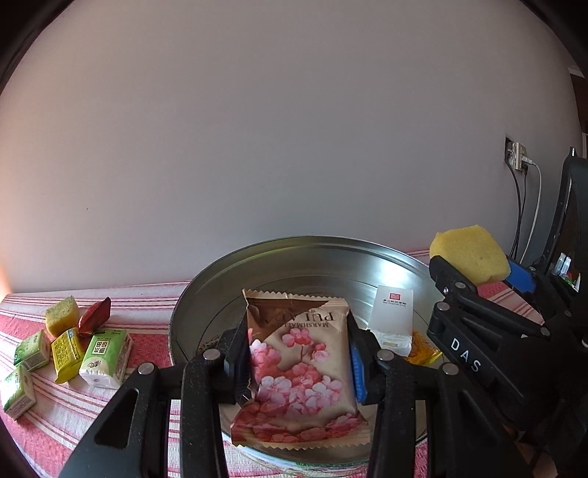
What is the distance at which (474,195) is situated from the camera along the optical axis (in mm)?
376

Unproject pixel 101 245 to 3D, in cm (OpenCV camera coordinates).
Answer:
(-31.4, -0.3, 26.8)

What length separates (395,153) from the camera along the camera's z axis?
0.302 m

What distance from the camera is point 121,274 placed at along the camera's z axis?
29.9cm

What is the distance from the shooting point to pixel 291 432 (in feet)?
0.207

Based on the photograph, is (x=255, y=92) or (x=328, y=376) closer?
(x=328, y=376)

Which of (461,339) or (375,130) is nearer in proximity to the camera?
(461,339)

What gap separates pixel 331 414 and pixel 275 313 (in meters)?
0.051

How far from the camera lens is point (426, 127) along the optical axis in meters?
0.290

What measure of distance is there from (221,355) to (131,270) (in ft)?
1.079

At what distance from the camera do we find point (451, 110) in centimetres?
27.9

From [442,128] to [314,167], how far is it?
9.78 inches

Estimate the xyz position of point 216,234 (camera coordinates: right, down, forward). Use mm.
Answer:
(-112, -18, 305)

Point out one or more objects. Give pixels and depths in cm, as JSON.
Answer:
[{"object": "small white card box", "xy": [391, 316], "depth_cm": 17.7}, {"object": "counter", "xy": [147, 305], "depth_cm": 27.8}]

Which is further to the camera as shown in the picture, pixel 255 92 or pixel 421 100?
pixel 421 100

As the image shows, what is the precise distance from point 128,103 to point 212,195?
0.182 metres

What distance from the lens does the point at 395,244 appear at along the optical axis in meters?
0.382

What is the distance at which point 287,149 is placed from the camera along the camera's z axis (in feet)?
0.893
